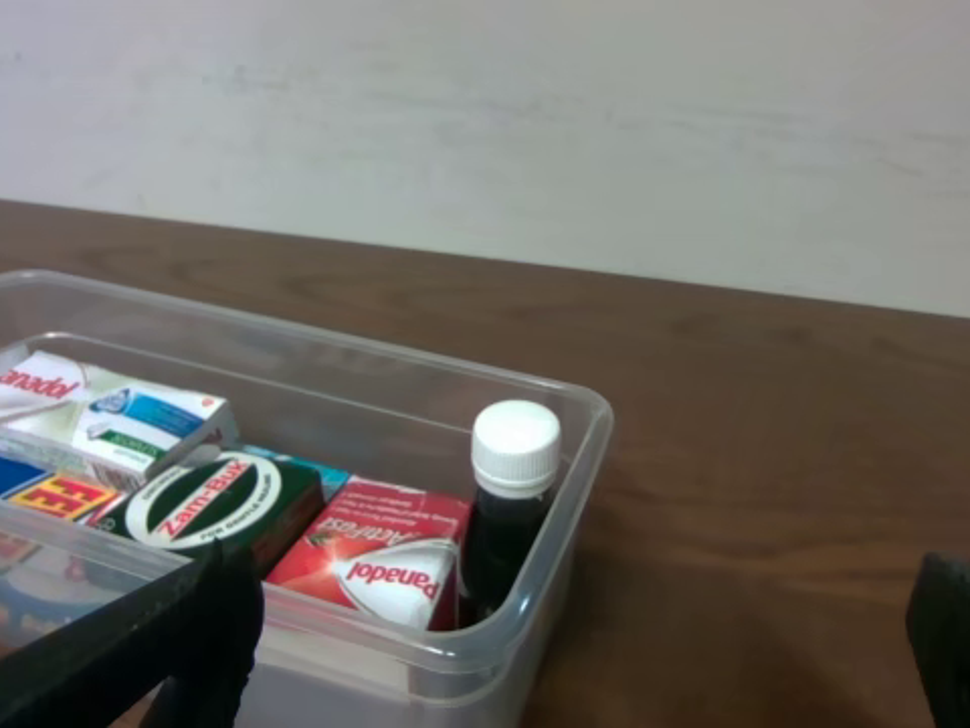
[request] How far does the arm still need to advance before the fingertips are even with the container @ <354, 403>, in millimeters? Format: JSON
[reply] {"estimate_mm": 201}
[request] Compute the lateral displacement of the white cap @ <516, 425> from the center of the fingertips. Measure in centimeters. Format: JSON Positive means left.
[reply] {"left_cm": 2.3}
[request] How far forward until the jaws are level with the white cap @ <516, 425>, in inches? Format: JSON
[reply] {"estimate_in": 4.5}
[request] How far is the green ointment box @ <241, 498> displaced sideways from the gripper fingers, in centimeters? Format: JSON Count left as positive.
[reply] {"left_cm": 13.8}
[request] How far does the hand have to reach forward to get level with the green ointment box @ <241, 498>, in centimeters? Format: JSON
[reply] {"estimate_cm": 14.1}
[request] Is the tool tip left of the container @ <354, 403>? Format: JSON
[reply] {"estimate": false}
